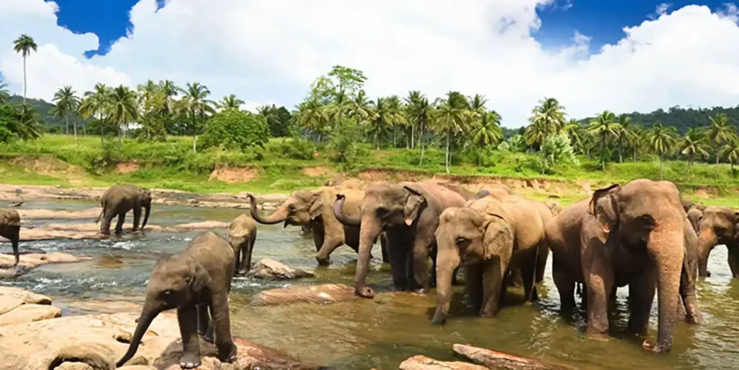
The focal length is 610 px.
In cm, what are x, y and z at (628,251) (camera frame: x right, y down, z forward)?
(426, 110, 1002)

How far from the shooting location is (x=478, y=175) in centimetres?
6994

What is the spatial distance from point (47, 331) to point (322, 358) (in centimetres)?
418

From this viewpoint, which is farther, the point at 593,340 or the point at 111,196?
the point at 111,196

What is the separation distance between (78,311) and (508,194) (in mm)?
11109

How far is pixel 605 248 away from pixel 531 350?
2151 mm

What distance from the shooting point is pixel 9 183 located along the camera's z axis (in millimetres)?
58094

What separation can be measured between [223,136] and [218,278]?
7273 centimetres

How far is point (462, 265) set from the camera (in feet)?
38.3

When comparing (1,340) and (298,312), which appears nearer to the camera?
(1,340)

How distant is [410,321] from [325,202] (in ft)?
23.4

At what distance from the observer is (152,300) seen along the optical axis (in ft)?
24.2

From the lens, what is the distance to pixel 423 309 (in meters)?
13.1

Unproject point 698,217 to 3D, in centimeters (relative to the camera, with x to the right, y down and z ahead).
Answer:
(994, 97, 1834)

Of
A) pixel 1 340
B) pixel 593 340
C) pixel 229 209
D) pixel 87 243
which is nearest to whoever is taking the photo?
pixel 1 340

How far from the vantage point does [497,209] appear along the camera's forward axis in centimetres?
1232

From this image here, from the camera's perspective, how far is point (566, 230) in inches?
491

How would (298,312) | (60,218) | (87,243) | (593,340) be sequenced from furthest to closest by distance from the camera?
1. (60,218)
2. (87,243)
3. (298,312)
4. (593,340)

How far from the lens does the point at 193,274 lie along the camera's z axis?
25.3 feet

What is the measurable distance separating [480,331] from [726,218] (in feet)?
33.8

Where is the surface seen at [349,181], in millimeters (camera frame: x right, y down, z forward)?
(-634, -127, 19438)

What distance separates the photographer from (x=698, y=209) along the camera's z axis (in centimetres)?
1891

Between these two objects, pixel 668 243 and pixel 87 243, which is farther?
pixel 87 243
